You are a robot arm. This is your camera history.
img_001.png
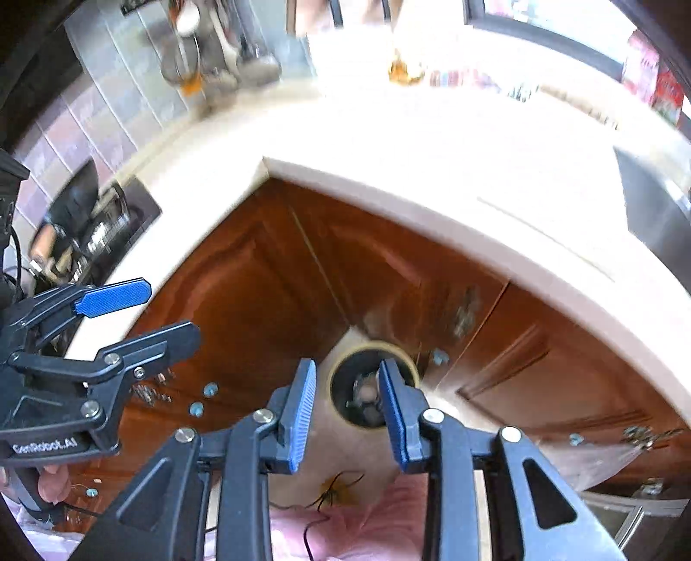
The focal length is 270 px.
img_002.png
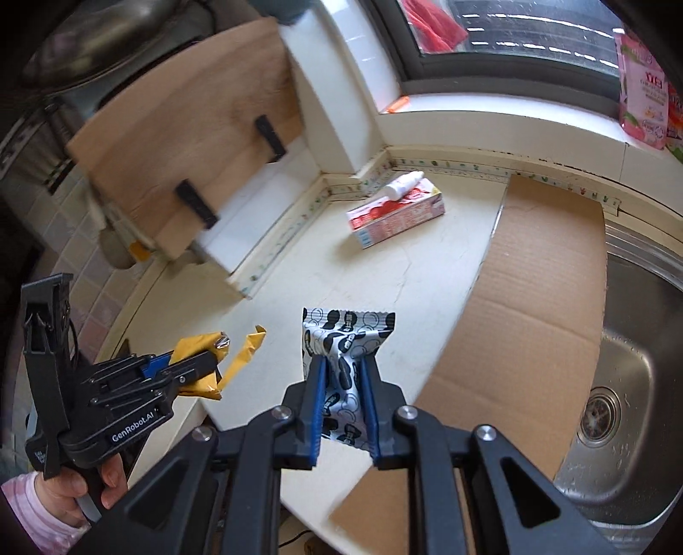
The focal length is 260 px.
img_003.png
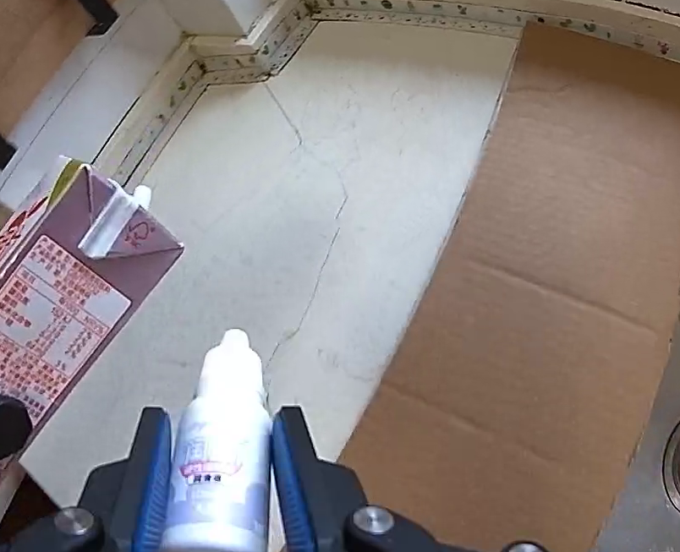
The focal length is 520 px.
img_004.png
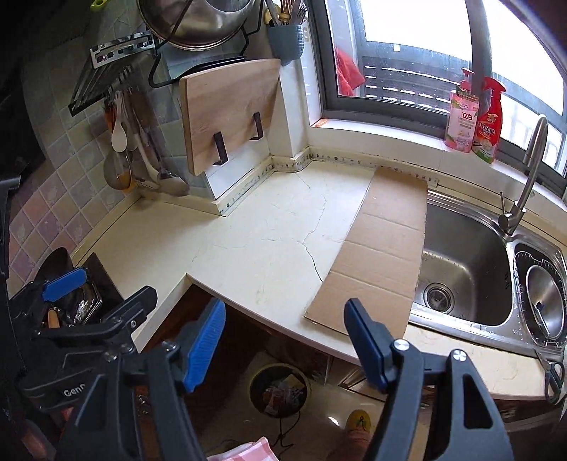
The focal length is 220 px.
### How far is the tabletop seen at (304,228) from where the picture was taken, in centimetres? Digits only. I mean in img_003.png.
39.2

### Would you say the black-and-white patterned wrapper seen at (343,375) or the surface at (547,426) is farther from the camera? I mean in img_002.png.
surface at (547,426)

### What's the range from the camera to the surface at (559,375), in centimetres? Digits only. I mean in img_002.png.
17.1

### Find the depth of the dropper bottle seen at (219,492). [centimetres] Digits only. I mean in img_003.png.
9.2

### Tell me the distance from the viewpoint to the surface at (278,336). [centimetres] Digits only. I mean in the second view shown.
34.7

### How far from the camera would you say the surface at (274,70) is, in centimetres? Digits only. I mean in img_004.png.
41.8

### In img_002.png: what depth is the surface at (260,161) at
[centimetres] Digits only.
34.9

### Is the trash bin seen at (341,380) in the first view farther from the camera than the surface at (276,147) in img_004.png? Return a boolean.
true

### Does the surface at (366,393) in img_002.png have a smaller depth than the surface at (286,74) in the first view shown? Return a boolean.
true

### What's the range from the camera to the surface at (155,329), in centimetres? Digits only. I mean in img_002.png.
52.8

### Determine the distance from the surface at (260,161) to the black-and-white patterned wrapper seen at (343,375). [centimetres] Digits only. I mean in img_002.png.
36.1

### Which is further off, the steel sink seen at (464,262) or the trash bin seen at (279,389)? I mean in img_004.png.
trash bin

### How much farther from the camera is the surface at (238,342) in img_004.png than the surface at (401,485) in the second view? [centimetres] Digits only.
61.5

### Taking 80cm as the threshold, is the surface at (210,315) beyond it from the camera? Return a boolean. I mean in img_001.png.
false

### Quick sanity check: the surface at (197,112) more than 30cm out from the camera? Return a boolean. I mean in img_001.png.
true

